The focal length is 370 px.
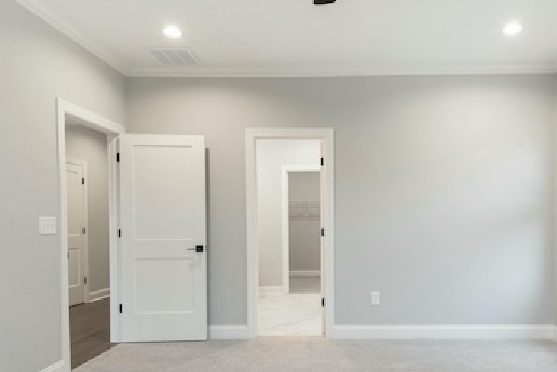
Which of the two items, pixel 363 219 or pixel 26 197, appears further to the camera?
pixel 363 219

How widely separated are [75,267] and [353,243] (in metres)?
4.14

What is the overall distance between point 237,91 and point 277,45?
0.72 m

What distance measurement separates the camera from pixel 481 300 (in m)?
3.31

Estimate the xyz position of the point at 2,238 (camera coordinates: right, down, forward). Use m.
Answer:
(-1.69, 0.35, 2.59)

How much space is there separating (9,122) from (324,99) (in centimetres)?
245

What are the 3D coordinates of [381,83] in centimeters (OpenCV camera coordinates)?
(104, -100, 369)

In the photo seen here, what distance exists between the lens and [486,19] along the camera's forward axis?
2.73 metres

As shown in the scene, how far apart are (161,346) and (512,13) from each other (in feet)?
13.3

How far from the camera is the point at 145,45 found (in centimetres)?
353

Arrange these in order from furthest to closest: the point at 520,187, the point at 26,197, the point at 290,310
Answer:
the point at 290,310 → the point at 520,187 → the point at 26,197

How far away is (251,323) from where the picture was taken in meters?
3.67

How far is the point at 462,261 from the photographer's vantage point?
338 cm

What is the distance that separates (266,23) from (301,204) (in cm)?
529

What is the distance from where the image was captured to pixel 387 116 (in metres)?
3.65

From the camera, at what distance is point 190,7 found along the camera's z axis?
114 inches

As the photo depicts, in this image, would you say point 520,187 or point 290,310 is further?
point 290,310

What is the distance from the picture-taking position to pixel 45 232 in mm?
2925

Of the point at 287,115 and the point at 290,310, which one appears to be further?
the point at 290,310

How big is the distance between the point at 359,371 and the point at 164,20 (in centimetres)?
306

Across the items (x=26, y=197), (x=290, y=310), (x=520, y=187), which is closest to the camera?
(x=26, y=197)

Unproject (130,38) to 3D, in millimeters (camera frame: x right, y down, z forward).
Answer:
(-1161, -1175, 3419)

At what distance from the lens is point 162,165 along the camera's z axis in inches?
150
